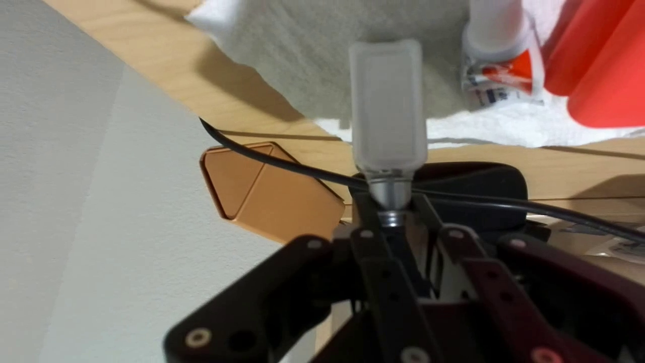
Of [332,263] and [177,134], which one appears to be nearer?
[332,263]

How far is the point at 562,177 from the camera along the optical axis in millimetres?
309

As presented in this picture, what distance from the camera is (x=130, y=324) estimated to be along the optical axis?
0.86m

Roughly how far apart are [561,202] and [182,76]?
36.0 cm

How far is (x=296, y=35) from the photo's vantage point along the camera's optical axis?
0.17m

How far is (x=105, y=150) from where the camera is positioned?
1034mm

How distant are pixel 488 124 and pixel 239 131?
0.17m

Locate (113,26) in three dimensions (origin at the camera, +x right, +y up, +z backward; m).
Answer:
(-0.099, 0.072, -0.172)

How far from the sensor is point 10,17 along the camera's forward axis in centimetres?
83.3

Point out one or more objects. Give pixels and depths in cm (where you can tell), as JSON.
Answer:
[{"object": "black cable", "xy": [302, 169]}, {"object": "small white bottle", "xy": [388, 105], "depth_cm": 15.9}, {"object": "orange label", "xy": [521, 66], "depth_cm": 14.6}, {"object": "white cloth", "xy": [312, 66], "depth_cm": 18.6}]

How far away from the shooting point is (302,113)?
0.23 m

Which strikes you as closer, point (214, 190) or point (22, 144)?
point (214, 190)

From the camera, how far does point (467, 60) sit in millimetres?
152

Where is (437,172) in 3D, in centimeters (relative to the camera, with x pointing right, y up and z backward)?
(9.3, 0.8, -30.5)

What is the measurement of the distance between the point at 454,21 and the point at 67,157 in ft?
3.50

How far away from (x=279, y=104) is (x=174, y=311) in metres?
0.75

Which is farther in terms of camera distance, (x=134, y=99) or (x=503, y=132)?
(x=134, y=99)

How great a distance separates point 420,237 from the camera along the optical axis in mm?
151
